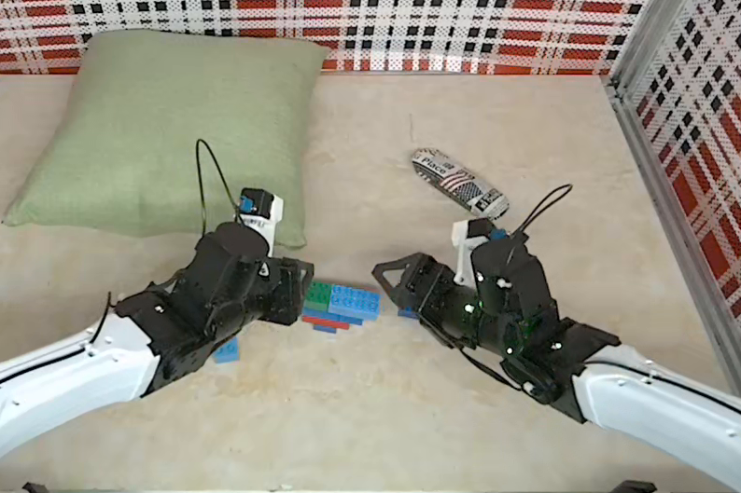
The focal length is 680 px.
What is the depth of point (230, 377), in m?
0.894
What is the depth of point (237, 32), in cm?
122.8
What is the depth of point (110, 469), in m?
0.830
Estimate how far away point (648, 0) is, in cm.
114.7
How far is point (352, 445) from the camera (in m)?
0.840
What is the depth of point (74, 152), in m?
0.983
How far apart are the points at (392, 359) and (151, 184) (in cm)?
40.3
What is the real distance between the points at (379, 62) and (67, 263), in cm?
65.8
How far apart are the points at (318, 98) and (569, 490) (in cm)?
66.8
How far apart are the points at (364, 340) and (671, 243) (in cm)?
50.2
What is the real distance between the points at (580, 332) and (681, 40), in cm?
69.4
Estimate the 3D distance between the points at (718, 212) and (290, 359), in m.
0.681
